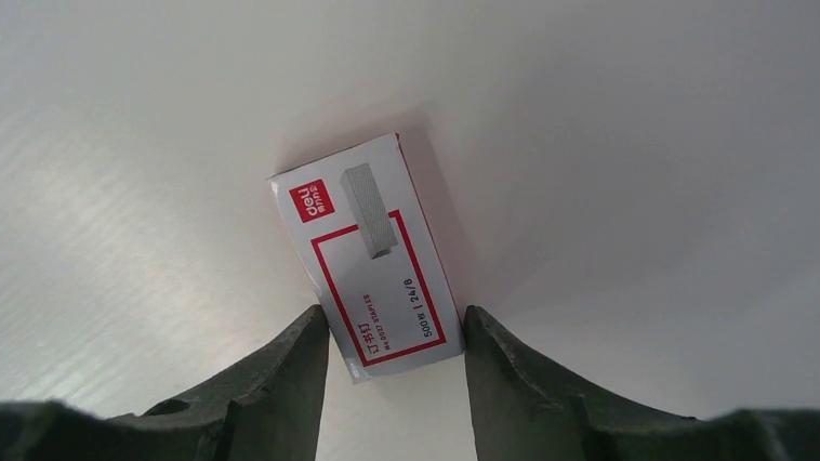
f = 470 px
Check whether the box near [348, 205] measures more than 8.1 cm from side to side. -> No.
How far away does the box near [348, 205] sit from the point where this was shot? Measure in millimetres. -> 129 mm from the camera.
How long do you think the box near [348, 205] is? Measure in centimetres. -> It's 6.9 cm long.
